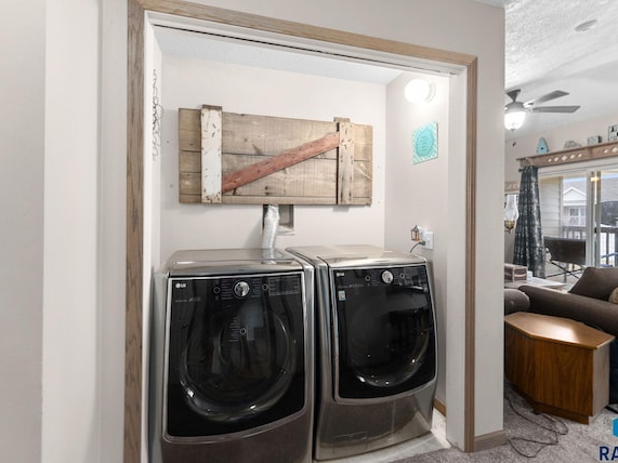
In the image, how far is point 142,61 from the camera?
107cm

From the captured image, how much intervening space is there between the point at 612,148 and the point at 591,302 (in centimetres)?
277

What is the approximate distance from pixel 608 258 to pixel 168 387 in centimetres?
581

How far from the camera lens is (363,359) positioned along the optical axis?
1.49 m

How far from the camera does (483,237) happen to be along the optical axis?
153 cm

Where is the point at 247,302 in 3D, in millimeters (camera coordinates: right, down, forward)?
(-283, 324, 1323)

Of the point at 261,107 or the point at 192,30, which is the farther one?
the point at 261,107

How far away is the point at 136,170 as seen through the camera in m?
1.07

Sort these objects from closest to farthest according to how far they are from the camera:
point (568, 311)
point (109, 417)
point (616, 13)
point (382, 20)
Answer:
1. point (109, 417)
2. point (382, 20)
3. point (616, 13)
4. point (568, 311)

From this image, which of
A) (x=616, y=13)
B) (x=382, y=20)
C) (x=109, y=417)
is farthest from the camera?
(x=616, y=13)

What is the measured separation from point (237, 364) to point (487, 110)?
1756 millimetres

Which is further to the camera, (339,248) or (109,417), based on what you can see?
(339,248)

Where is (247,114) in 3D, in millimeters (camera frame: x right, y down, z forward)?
(-453, -859, 2119)

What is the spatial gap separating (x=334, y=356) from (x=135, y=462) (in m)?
0.89

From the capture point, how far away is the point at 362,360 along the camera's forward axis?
4.89ft

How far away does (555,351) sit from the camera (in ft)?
5.88

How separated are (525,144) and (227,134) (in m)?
4.91

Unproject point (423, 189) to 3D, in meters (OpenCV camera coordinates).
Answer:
(0.77, -0.28, 2.00)

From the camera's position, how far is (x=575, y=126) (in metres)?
4.15

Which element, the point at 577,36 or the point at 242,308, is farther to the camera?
the point at 577,36

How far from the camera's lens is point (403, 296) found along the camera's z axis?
160cm

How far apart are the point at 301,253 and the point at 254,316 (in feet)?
1.89

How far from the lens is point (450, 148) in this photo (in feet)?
5.24
